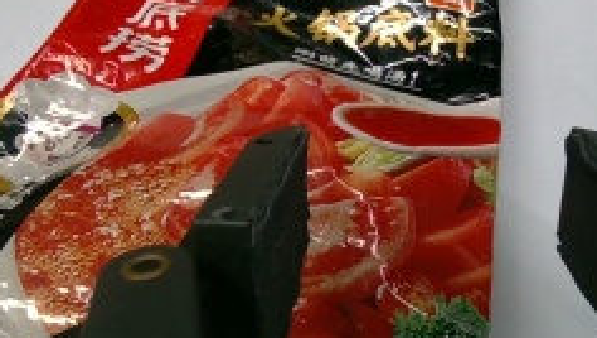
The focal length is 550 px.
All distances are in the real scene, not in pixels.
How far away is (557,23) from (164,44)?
0.513 feet

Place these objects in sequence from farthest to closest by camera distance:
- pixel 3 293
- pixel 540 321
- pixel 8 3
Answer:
pixel 8 3, pixel 540 321, pixel 3 293

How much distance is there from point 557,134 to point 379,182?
88mm

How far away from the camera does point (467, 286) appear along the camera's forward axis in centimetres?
12.3

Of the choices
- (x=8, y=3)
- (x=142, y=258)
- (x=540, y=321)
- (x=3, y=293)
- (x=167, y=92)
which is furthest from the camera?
(x=8, y=3)

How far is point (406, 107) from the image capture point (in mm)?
157

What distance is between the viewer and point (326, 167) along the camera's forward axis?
134mm

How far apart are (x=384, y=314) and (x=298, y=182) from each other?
0.041m

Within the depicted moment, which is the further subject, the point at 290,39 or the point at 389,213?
the point at 290,39

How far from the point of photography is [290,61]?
0.558ft

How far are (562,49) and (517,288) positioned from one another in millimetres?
108

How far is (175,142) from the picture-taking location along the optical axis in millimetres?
144

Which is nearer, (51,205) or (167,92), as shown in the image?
(51,205)

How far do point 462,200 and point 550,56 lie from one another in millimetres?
104

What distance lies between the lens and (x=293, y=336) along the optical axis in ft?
0.373

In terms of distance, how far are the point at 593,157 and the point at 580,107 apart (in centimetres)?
12.5

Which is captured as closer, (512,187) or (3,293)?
(3,293)

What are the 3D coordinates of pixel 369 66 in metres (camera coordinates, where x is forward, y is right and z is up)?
(0.175, 0.023, 0.033)

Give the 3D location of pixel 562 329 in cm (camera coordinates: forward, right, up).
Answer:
(14.4, 7.2, -4.4)

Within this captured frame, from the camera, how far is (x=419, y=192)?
13.2 cm

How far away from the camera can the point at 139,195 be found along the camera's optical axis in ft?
0.424

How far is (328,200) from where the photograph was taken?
128 mm

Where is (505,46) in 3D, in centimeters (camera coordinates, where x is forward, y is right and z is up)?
(20.8, 8.3, 4.9)
